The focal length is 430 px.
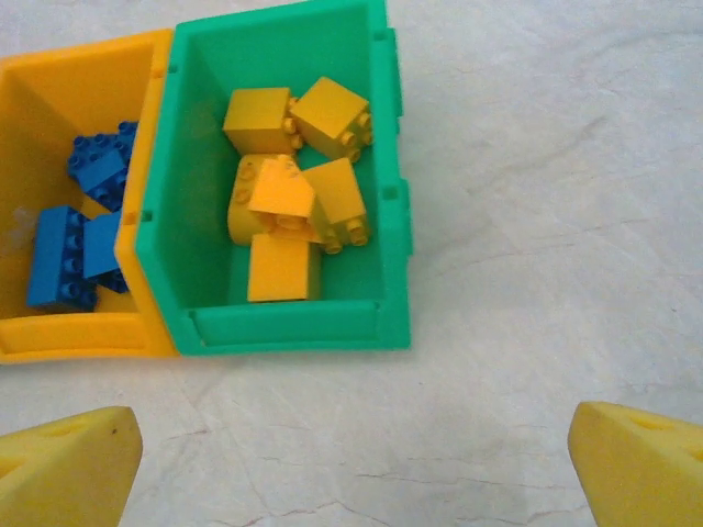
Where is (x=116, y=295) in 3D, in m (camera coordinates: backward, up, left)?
(-0.276, -0.020, 0.148)

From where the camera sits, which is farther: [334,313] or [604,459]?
[334,313]

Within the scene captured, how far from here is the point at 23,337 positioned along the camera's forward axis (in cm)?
23.4

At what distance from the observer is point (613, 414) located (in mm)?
81

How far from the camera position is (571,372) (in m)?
0.21

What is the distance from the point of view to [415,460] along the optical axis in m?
0.21

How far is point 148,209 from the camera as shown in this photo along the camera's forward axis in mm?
199

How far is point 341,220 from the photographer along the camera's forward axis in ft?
0.75

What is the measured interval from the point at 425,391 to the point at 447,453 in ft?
0.10

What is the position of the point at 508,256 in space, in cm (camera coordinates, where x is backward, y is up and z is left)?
(-24.0, 0.5, -9.0)

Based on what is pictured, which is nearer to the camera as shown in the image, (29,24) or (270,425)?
(270,425)

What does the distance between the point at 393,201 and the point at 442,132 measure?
0.12 meters

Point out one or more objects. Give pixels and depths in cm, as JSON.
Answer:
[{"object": "green bin", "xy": [286, 324], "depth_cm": 20.8}, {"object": "yellow-orange bin", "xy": [66, 88], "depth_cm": 27.3}]

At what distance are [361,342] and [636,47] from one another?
0.25 m

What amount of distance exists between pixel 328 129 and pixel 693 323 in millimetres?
214

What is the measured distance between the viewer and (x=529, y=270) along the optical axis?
0.23 m

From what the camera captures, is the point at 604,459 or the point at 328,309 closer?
the point at 604,459

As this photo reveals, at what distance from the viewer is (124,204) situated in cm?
20.5
